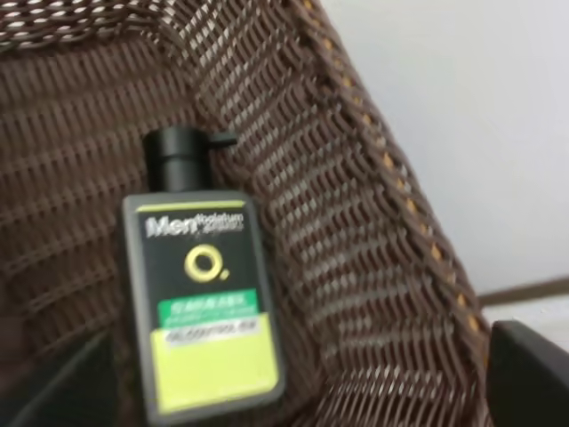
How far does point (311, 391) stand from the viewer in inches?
11.03

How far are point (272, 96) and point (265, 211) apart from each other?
0.061 metres

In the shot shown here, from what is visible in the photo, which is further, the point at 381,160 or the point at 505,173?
the point at 505,173

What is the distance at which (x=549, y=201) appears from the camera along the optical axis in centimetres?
31.3

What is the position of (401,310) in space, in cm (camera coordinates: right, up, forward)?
(5.4, -4.5, 25.4)

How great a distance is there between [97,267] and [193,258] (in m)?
0.058

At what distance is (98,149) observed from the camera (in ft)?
0.900

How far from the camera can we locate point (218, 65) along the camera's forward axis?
0.954 ft

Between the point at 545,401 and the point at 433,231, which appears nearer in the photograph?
the point at 545,401

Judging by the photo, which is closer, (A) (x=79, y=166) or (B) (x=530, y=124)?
(A) (x=79, y=166)

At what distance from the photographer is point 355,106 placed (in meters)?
0.239

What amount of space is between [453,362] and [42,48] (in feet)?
0.805

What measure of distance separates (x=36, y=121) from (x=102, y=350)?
0.189 meters

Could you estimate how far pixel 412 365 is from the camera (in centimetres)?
25.1

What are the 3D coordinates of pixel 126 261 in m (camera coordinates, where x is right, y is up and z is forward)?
(-0.067, -0.019, 0.226)

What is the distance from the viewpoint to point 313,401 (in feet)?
0.913

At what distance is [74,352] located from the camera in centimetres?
10.4

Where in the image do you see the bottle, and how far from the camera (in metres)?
(203, 302), 0.230 metres
